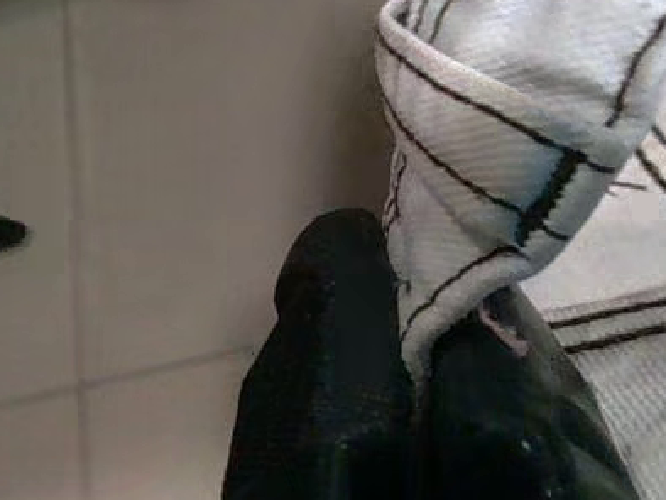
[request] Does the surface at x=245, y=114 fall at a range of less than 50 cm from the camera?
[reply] No.
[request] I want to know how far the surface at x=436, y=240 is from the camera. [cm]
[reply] 6.4
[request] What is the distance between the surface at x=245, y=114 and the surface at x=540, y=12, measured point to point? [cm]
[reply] 79.8
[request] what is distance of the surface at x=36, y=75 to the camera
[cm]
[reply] 89.4
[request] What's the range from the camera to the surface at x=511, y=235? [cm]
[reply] 6.1
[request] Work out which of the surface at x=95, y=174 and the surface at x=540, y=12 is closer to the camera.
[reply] surface at x=540, y=12
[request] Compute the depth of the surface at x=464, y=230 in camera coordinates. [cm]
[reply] 6.3
